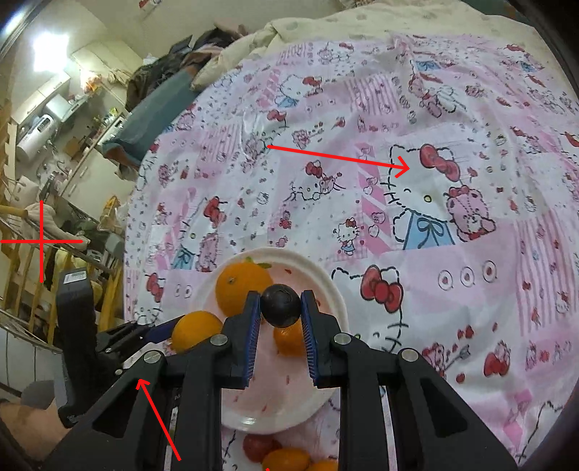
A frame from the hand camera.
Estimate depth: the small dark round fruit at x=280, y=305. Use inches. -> 4.4 inches
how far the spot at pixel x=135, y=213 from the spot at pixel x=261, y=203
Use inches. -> 13.0 inches
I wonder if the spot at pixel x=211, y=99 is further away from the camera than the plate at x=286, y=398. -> yes
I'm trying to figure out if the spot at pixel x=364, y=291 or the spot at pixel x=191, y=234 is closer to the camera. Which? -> the spot at pixel x=364, y=291
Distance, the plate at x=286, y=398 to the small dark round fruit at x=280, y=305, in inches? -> 5.3 inches
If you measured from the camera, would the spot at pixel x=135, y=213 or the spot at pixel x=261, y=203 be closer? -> the spot at pixel x=261, y=203
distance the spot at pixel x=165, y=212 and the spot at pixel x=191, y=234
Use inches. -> 4.3 inches
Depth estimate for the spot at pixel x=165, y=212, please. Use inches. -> 15.5 inches
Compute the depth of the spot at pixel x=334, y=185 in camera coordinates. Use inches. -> 10.1 inches
